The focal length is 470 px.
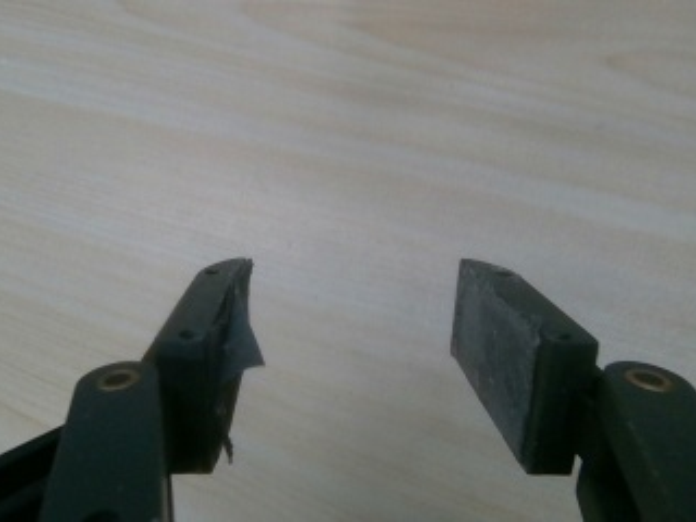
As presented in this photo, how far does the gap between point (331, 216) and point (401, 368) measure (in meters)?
0.059

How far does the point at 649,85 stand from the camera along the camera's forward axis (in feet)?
0.589

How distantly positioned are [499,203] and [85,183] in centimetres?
16.0

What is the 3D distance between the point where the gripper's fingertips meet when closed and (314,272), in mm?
57

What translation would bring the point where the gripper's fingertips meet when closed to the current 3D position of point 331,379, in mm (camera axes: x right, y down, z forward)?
(-5, 33, 45)

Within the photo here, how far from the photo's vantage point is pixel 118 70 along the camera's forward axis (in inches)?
7.83

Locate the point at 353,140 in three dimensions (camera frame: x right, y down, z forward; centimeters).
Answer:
(0.2, -4.6, 18.1)

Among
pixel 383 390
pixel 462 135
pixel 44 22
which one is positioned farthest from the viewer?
pixel 44 22

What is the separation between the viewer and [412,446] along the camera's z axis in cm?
15.1

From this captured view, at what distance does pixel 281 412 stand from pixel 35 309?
0.103m

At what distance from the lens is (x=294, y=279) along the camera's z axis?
168mm

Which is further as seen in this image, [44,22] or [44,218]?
[44,22]

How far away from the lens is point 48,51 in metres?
0.205

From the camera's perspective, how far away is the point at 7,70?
0.204m

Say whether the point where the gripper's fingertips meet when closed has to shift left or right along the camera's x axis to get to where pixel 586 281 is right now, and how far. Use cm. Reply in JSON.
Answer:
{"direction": "right", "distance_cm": 7.8}

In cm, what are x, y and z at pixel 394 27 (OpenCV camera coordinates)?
(1.9, -9.5, 19.4)

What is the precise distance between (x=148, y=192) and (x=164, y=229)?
1.8cm

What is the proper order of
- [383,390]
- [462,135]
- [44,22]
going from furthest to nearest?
[44,22]
[462,135]
[383,390]

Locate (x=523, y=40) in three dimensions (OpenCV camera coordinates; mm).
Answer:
(67, -86, 188)

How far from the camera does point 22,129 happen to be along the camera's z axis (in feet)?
0.637

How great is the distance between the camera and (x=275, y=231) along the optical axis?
0.567 feet

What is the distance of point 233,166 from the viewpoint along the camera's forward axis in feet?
0.595

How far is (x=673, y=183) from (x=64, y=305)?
0.221 meters

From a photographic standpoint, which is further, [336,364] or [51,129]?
[51,129]

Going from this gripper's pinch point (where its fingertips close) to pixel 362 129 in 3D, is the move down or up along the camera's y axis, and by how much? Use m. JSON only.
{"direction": "up", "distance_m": 0.057}

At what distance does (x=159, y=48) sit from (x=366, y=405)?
172mm

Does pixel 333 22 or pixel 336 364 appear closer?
pixel 336 364
